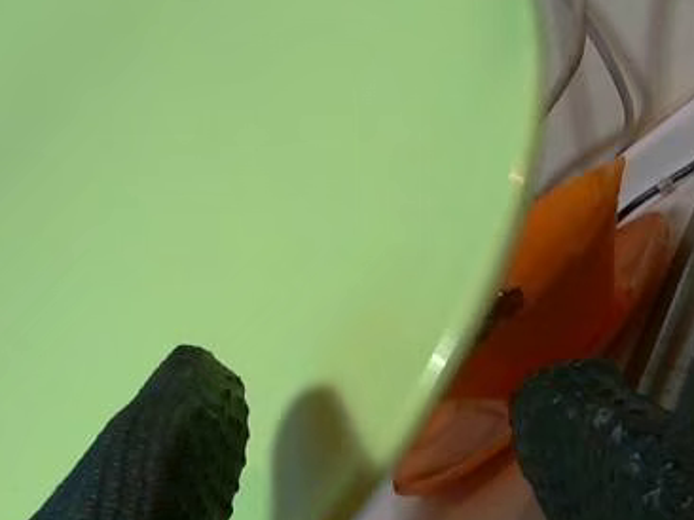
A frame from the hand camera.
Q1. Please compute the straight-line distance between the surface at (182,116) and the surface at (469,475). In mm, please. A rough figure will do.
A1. Close to 308 mm.

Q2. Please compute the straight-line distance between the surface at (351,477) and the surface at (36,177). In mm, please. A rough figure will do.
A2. Close to 144 mm.

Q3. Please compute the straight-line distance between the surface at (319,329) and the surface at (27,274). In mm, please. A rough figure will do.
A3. Close to 105 mm.

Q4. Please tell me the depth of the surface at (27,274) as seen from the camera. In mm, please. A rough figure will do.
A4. About 192 mm.

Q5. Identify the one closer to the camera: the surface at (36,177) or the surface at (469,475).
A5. Going with the surface at (36,177).

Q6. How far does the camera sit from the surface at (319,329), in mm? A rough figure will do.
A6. Approximately 122 mm.

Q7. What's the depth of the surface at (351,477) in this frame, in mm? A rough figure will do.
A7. Roughly 100 mm.

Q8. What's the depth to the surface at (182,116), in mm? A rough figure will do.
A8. Maybe 174 mm.

